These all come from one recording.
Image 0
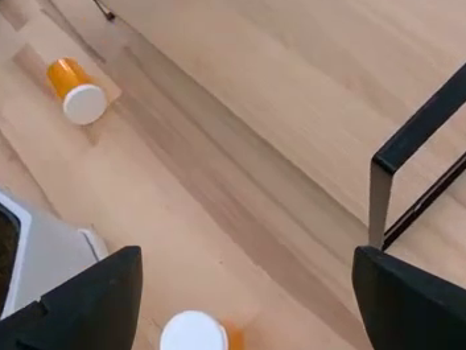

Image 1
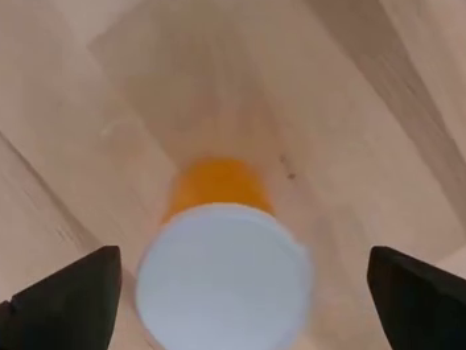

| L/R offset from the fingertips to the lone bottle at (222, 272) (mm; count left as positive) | 7 |
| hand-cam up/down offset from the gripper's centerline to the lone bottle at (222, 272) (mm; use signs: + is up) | -2 |
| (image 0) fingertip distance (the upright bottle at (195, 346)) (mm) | 195 |
